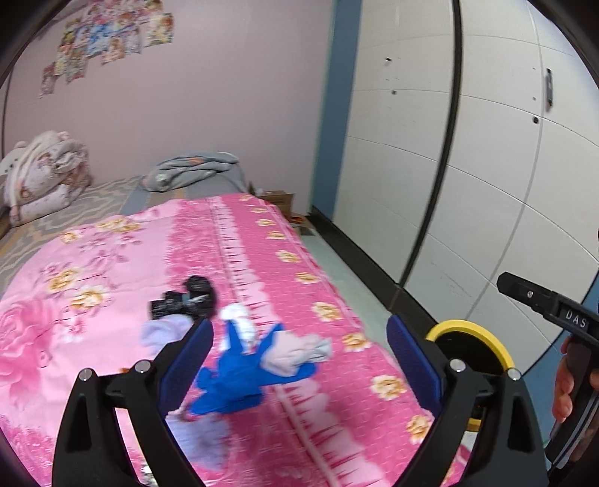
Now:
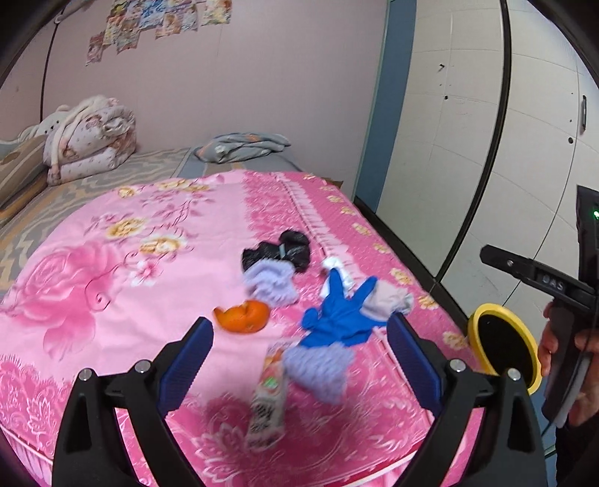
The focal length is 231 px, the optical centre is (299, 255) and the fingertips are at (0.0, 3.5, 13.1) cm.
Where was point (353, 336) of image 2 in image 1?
[243, 399]
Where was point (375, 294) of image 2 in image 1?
[273, 349]
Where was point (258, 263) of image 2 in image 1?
[150, 323]
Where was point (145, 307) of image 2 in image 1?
[75, 364]
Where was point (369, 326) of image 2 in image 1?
[267, 386]
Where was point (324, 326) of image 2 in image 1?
[211, 390]
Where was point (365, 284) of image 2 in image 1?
[270, 333]
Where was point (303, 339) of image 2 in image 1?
[191, 404]
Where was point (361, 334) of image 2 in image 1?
[253, 397]
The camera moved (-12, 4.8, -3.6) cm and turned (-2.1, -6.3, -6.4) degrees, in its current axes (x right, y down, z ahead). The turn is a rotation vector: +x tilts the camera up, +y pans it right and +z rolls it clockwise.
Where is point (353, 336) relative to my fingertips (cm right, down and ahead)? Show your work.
Same point in image 1: (243, 399)
Lens distortion: too large to triangulate
Depth by eye ≈ 26.5 cm
Right of the camera ≈ 6.6 cm
Down from the camera ≈ 10.0 cm
From the fingertips = (right, down, depth) - fingertips = (6.6, 10.0, 26.5) - (0.0, 3.5, 13.1) = (6.6, 6.5, 13.4) cm
Would the fingertips close on that exact spot? no
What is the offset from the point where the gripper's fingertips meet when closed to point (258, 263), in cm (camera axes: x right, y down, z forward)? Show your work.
Same point in image 1: (150, 323)
Lens distortion: too large to triangulate
Depth by eye ≈ 29.4 cm
Right of the camera = (x - centre x) · depth / focal length = (258 - 299) · 29.4 / 231 = -5.2 cm
Down from the camera = (y - centre y) · depth / focal length = (263 - 255) · 29.4 / 231 = 1.0 cm
From the fingertips = (right, down, depth) - fingertips = (-5.2, 1.0, 29.4) - (0.0, 3.5, 13.1) = (-5.2, -2.5, 16.3) cm
Would the fingertips close on that exact spot? no
